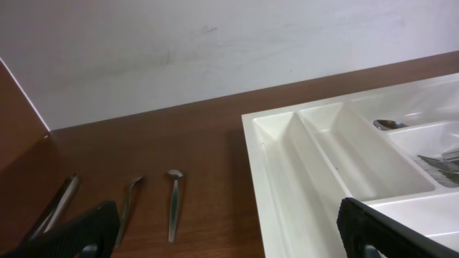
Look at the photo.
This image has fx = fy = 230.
With y pointing up, when moving the mouse from the spoon at <389, 122> to the slim metal utensil at <176, 174>, is the vertical offset positive or negative? negative
If the slim metal utensil at <176, 174> and the spoon at <389, 122> were packed into a tray keeping their left-to-right order from the photo, which end would the spoon at <389, 122> go in, right or left? right
If this image were rotated 180 degrees, which side of the gripper would the spoon at <389, 122> be on, left or right? left
